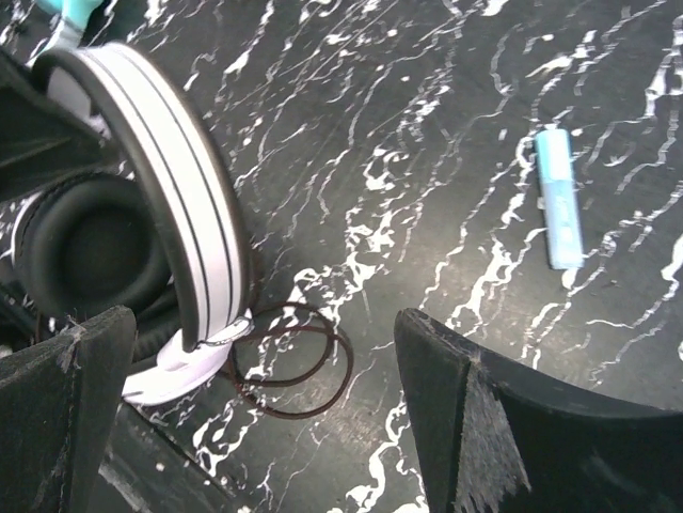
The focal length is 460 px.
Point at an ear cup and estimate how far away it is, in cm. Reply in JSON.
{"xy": [92, 267], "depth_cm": 28.7}
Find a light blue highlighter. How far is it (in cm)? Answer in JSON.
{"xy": [551, 141], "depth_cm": 38.4}
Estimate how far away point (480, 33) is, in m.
0.421
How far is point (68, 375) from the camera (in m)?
0.102
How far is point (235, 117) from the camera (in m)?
0.471
